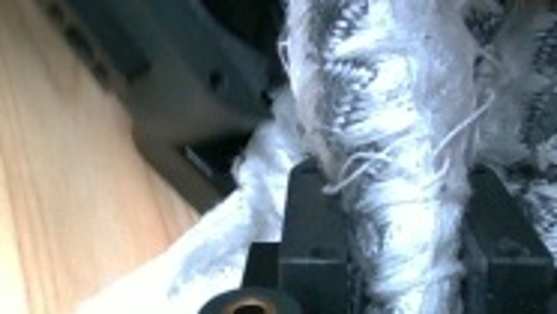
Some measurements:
### Could you estimate how far pixel (444,94) is from the camera?
8 cm.

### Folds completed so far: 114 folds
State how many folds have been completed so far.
114 folds

### How far does the camera sit from pixel (61,249)?
That's 12 cm.

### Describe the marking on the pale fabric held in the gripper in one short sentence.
The pale fabric has patches of dark, zigzag-like markings.

### Straight-line distance, pixel (67,273) to the white cloth seen at (393,148)?
Straight line: 6 cm.

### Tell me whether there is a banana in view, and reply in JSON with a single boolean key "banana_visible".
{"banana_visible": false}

### Estimate depth: the white cloth seen at (393,148).
Somewhere near 8 cm.

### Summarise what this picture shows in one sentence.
A close-up shows black gripper jaws around a bunched piece of white and dark-patterned fabric with loose threads, with a light wooden surface and a dark object behind.

